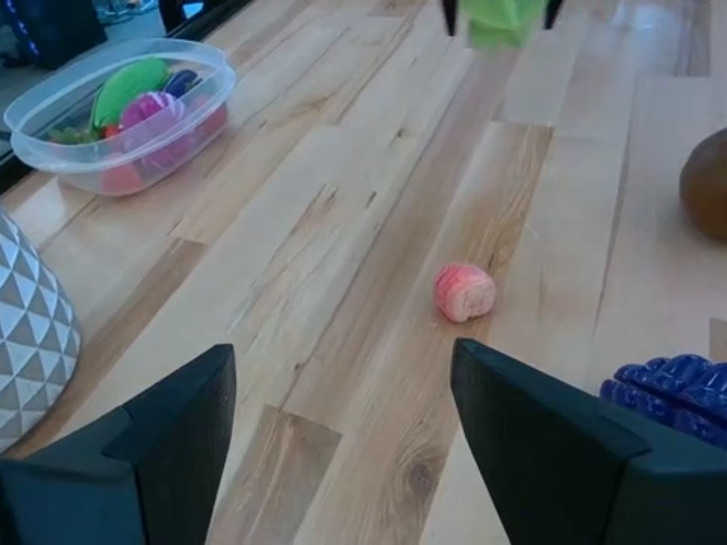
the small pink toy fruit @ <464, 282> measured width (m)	0.03
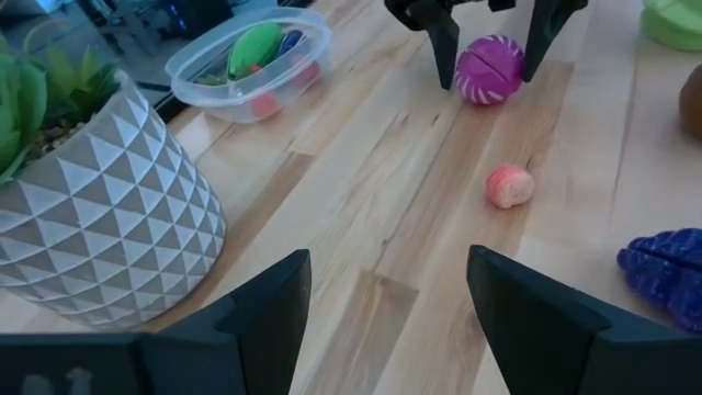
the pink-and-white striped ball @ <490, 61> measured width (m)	0.05
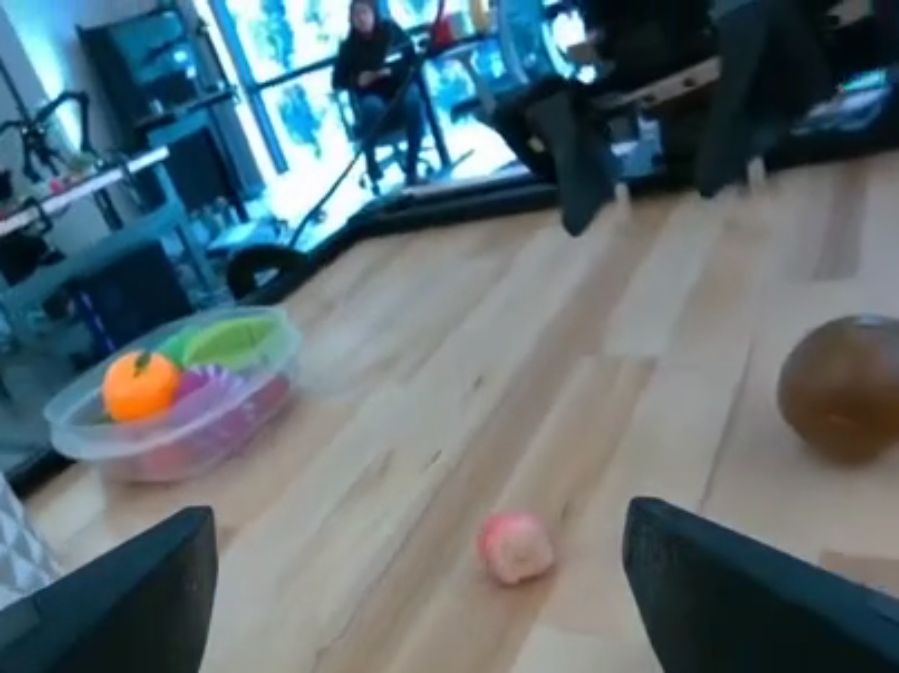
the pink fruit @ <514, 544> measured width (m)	0.03
